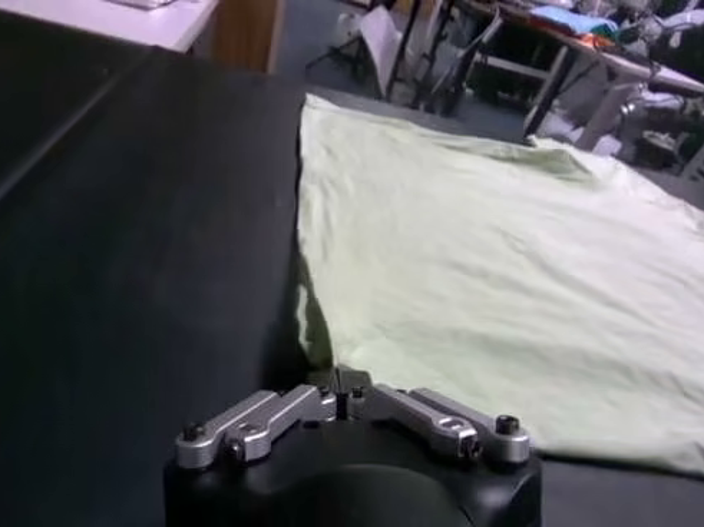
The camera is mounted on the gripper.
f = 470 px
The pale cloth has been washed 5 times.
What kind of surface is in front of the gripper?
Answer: It is a flat, black surface like a tabletop.
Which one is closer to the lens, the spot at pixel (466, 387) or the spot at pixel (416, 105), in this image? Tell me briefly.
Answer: The spot at pixel (466, 387).
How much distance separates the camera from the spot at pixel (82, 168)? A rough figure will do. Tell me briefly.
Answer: Close to 35 cm.
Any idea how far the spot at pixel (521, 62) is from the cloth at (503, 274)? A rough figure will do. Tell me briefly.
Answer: The distance is about 406 cm.
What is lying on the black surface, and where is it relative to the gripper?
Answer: A pale green cloth lies on the black surface, ahead of the gripper and to its right.
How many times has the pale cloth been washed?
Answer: 5 times
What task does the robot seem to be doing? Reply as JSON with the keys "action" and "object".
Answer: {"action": "grasping an edge or corner, perhaps to fold or spread it", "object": "pale green cloth"}
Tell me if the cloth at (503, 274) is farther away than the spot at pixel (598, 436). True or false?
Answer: True
